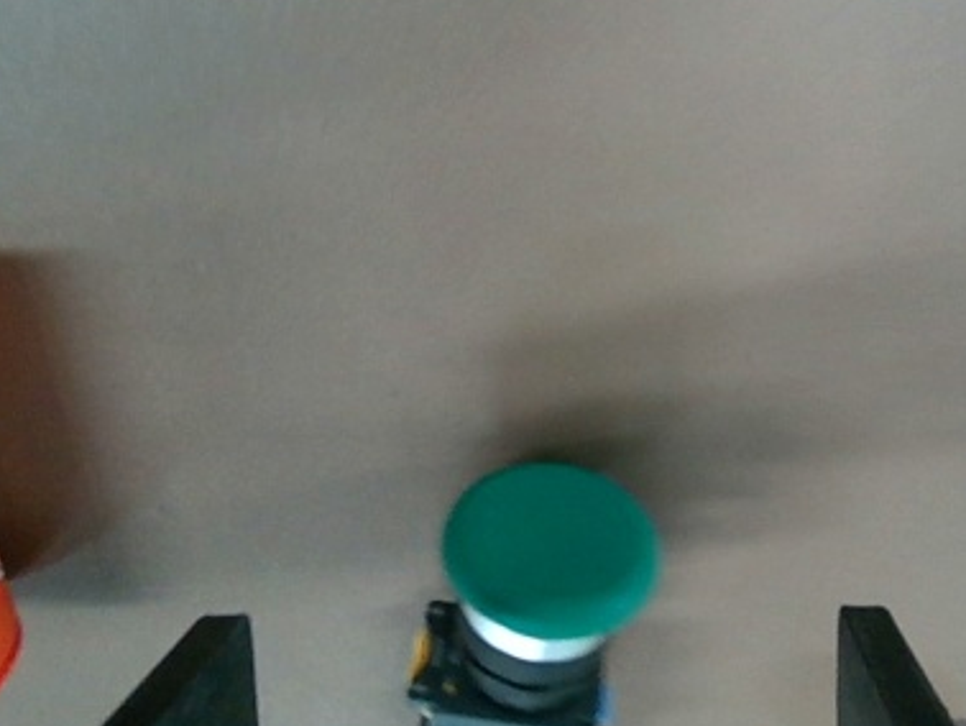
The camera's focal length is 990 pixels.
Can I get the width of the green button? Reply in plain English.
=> Around 0.038 metres, I'd say.
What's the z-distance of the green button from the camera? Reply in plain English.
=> Its depth is about 0.175 metres.
